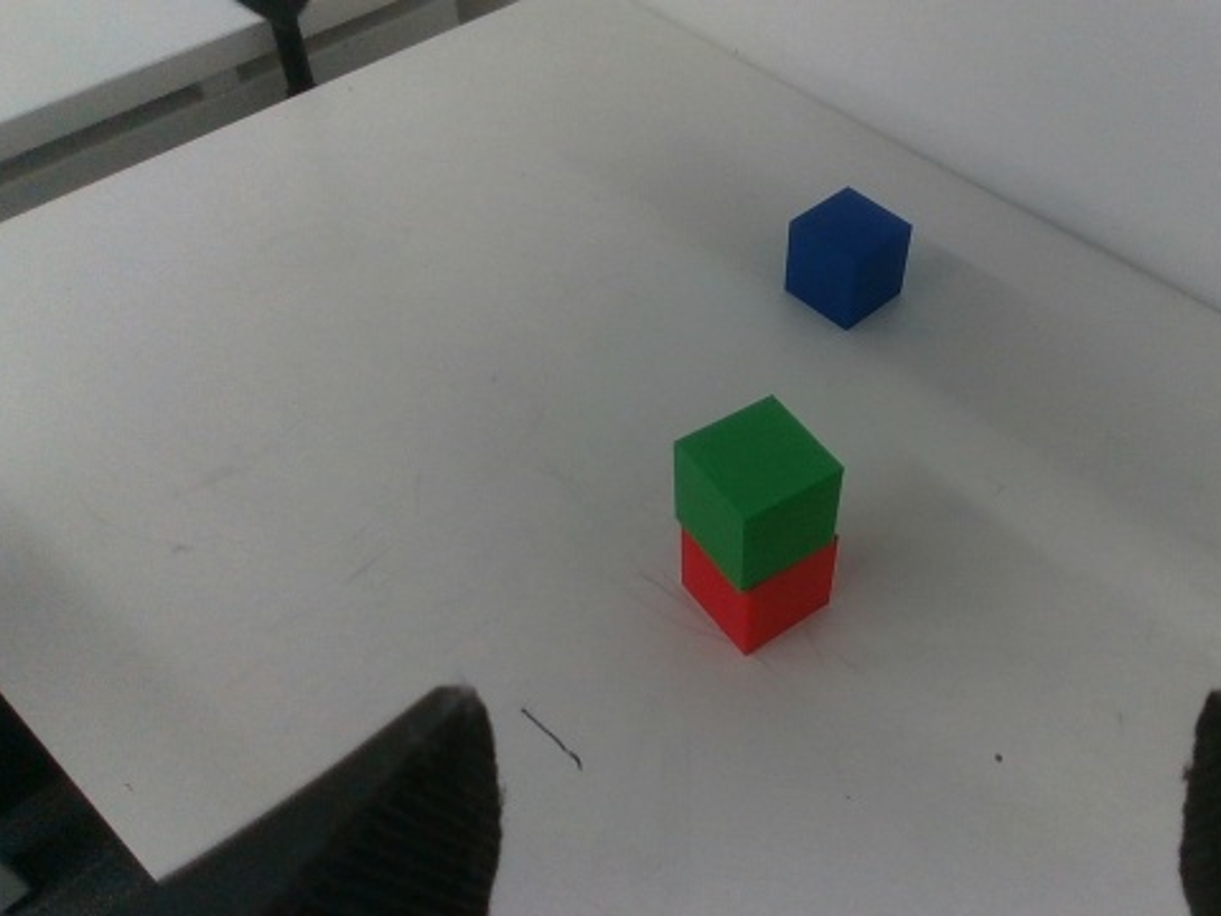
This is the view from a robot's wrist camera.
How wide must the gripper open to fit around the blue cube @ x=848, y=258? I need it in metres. 0.079 m.
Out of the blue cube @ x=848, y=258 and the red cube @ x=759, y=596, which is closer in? The red cube.
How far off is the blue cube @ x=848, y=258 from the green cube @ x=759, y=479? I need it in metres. 0.223 m.
